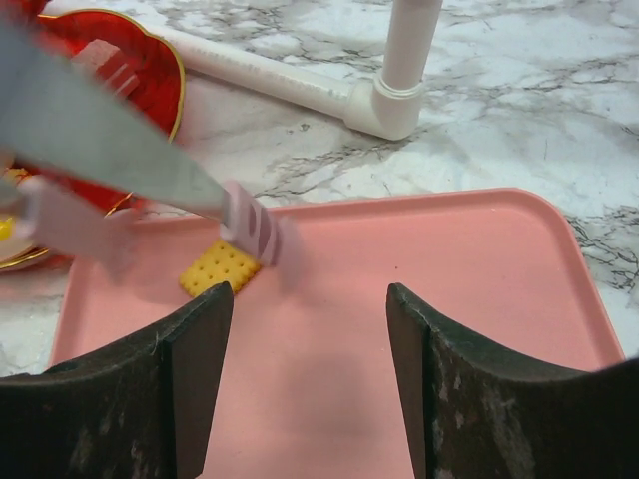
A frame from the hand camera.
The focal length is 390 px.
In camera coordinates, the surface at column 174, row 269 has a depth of 0.246 meters.
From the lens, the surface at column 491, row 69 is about 0.319 meters away.
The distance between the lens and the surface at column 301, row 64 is 0.331 meters.
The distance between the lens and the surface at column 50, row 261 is 0.256 meters.
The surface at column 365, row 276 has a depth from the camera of 0.239 meters.
